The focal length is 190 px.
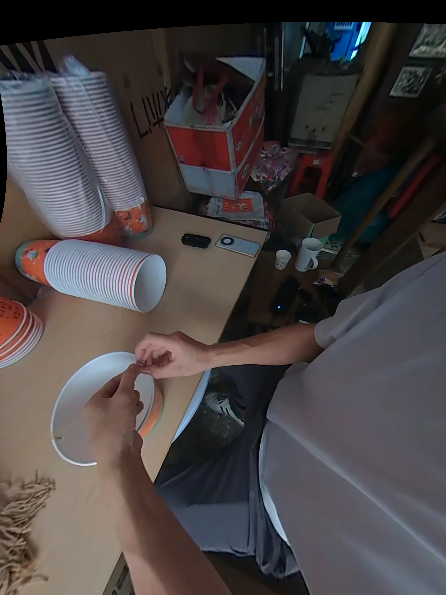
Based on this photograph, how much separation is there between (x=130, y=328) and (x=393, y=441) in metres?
0.537

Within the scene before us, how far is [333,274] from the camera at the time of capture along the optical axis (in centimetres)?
90.6

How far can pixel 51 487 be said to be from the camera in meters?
0.363

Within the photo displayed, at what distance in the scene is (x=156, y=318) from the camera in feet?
1.819

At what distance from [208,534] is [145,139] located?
136.1cm

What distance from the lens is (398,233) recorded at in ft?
4.620

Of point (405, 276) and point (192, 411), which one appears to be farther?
point (192, 411)

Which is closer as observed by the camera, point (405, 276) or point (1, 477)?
point (405, 276)

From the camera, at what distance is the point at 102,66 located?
642mm

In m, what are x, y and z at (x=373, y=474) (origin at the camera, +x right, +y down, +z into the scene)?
(0.127, 0.149, 0.163)

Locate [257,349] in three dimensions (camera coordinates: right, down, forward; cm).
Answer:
(6.9, 10.4, 38.5)

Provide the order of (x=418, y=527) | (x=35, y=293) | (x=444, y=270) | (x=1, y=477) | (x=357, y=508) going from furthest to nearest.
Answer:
(x=35, y=293) → (x=1, y=477) → (x=444, y=270) → (x=357, y=508) → (x=418, y=527)

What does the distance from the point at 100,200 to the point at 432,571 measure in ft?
2.698

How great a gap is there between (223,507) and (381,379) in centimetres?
44.7

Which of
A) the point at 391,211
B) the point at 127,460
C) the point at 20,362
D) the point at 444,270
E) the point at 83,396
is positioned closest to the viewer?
the point at 444,270

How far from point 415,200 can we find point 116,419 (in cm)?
189.8

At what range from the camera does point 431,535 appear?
119 millimetres

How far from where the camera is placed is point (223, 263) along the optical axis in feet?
2.351

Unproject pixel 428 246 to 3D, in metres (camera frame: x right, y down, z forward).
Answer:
(1.120, -0.280, 1.053)

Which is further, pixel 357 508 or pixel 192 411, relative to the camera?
pixel 192 411

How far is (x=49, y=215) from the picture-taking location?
529 mm

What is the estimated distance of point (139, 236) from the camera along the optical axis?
770mm

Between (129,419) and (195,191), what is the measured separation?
4.345 ft
